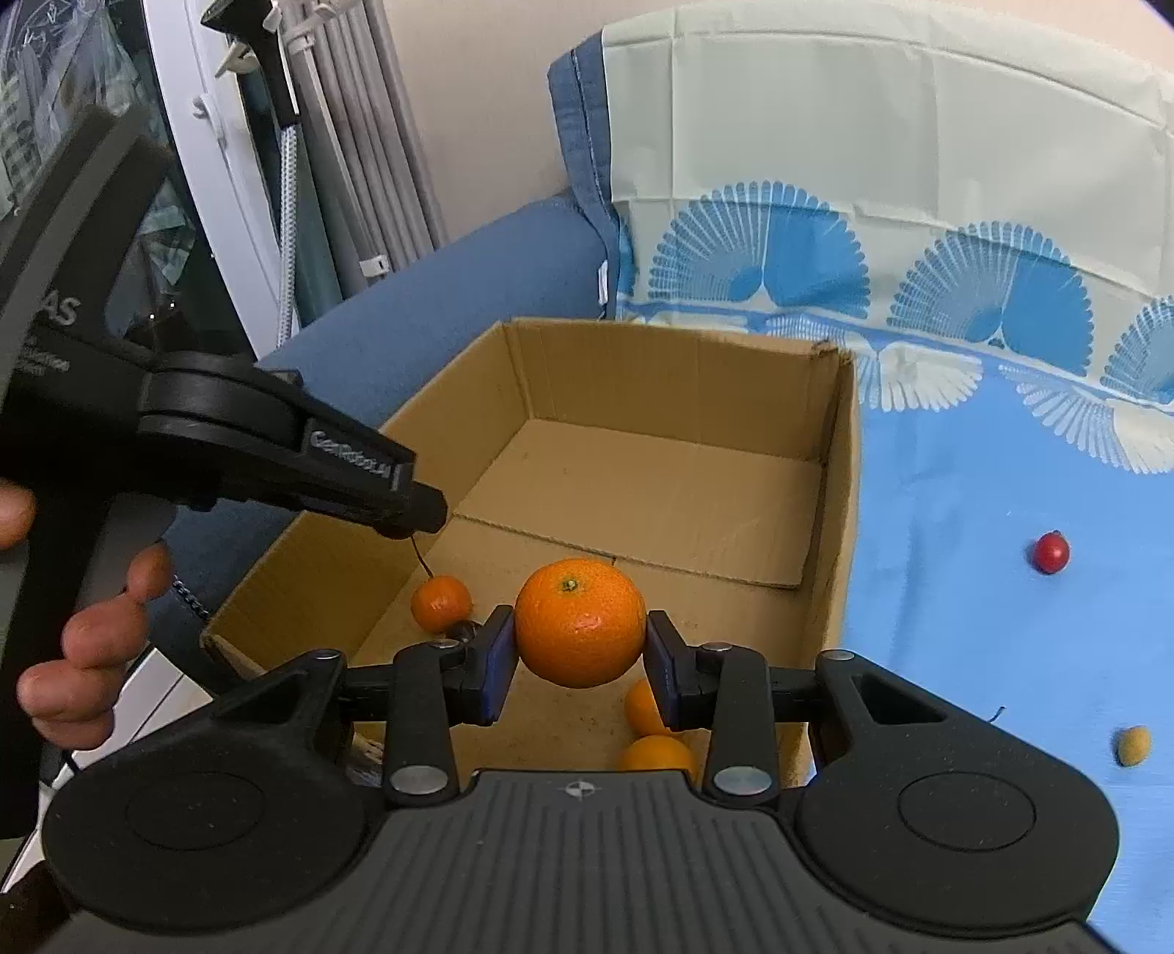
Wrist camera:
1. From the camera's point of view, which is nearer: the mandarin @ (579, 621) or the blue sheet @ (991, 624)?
The mandarin.
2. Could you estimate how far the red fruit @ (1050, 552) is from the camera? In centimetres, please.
29.5 centimetres.
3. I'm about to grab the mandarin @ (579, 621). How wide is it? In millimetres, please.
31 millimetres.
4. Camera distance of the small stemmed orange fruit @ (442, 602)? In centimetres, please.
31.5 centimetres.
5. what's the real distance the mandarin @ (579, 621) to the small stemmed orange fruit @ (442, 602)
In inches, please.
8.4 inches.
